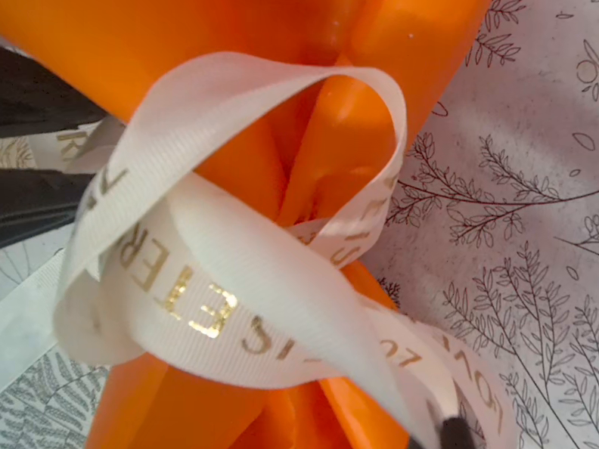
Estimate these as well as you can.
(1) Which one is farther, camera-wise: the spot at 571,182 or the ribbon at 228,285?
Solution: the spot at 571,182
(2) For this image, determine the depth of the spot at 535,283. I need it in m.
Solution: 0.172 meters
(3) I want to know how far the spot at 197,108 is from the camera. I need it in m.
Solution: 0.097 meters
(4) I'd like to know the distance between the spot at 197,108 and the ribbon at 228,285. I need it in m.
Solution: 0.030 meters
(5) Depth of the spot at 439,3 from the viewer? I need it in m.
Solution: 0.113 meters
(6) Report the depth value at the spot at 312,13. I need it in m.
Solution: 0.140 meters
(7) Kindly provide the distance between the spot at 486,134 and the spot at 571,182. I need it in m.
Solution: 0.035 meters
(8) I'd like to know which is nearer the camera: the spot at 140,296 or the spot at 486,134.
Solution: the spot at 140,296
